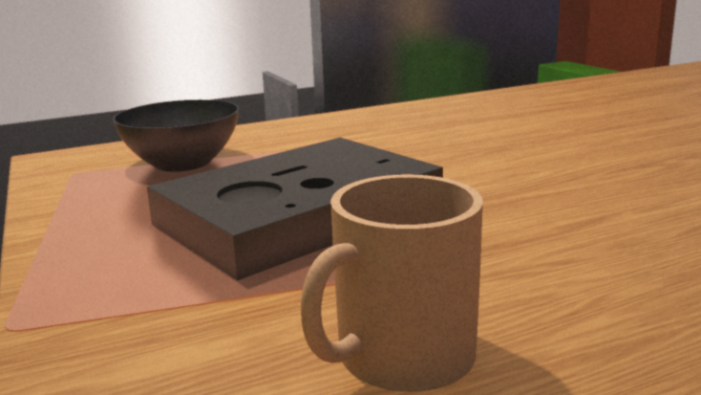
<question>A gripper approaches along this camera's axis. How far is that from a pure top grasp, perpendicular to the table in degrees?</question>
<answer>About 69 deg.</answer>
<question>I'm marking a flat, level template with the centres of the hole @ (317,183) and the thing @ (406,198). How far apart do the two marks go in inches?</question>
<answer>About 7.7 in.</answer>
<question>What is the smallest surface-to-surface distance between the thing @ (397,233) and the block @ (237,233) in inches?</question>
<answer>About 3.8 in.</answer>
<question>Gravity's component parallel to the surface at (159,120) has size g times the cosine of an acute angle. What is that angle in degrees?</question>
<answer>About 25 deg.</answer>
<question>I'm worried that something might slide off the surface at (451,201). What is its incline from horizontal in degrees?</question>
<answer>About 90 deg.</answer>
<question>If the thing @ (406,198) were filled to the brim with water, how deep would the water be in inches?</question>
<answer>About 3.5 in.</answer>
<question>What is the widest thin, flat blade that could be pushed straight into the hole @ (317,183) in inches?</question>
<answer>About 1.1 in.</answer>
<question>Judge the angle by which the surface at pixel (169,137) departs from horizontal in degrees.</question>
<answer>About 76 deg.</answer>
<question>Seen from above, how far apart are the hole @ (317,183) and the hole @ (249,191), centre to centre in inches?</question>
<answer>About 2.2 in.</answer>
